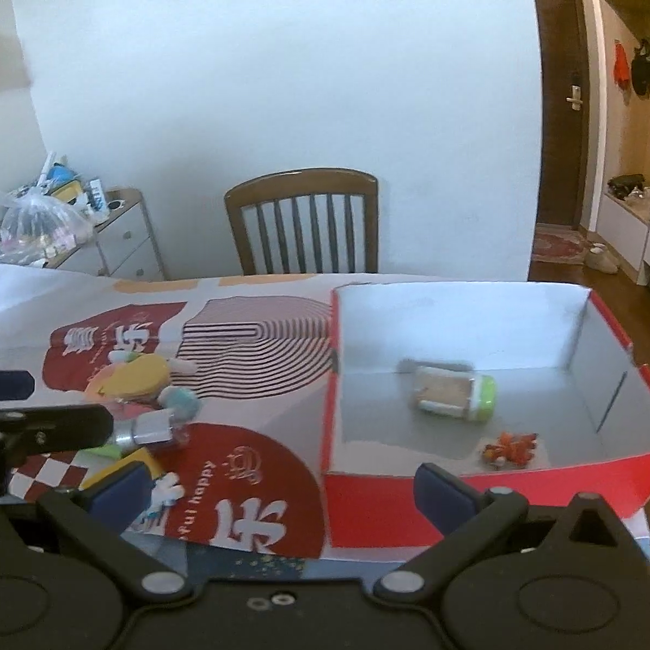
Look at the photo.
5.7 centimetres of clearance, enough for the jar? Answer yes or no. Answer: Yes.
Say the depth of the jar. Roughly is fine. Spell it out. Answer: Thirty-five centimetres.
distance camera the box
Roughly is fine. Spell it out. Answer: Nineteen centimetres.
